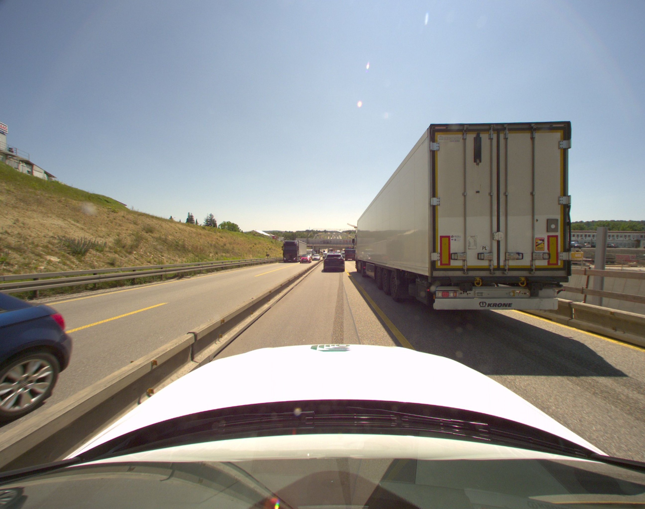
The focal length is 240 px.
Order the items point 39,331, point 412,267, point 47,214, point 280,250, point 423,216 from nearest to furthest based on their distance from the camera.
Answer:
point 39,331 → point 423,216 → point 412,267 → point 47,214 → point 280,250

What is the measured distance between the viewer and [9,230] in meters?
12.8

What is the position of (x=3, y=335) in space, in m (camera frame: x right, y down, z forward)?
(-2.89, 0.73, 2.15)

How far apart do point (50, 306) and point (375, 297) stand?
24.6 ft

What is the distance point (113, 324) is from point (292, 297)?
17.8ft

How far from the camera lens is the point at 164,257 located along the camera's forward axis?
70.0ft

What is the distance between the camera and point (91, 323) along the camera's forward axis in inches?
115

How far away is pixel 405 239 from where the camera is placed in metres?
6.12

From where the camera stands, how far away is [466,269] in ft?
13.6

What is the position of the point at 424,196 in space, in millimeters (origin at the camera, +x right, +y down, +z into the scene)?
(1920, -1093, 4757)

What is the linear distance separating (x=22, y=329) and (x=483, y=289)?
24.2 ft

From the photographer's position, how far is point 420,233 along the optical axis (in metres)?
5.06

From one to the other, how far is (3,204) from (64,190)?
751 cm

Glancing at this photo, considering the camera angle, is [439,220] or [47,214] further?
[47,214]

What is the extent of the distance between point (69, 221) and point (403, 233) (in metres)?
23.0

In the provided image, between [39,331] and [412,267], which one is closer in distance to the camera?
[39,331]

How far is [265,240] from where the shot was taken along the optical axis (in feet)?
242

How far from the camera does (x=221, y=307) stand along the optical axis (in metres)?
6.92

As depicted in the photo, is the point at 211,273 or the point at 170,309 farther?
the point at 211,273

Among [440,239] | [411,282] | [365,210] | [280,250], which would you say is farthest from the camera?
[280,250]

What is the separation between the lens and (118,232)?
1993 centimetres

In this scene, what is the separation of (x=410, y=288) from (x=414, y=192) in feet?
8.71

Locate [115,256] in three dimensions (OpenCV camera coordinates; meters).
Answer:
(-13.99, 0.23, 15.94)
